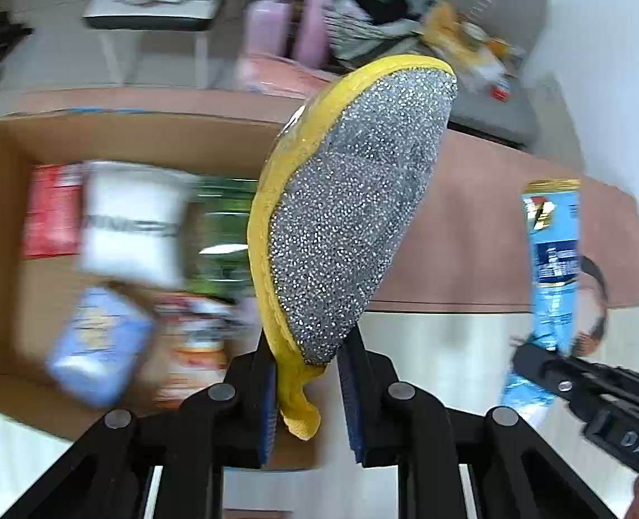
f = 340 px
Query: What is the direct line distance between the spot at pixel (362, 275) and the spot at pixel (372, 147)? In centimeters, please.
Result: Roughly 3.4 cm
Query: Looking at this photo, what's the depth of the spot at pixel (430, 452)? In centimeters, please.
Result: Roughly 5.8 cm
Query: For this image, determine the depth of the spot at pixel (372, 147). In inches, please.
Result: Roughly 3.2 in
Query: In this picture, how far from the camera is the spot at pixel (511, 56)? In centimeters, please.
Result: Roughly 88.2 cm
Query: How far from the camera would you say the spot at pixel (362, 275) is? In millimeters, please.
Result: Roughly 92 mm
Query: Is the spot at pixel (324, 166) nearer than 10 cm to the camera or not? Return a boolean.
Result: True
